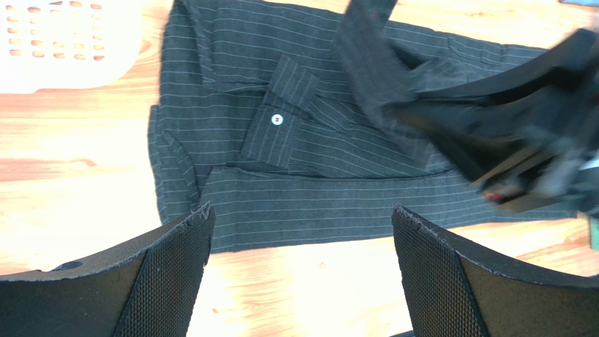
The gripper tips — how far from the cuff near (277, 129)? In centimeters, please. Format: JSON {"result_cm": 20.1}
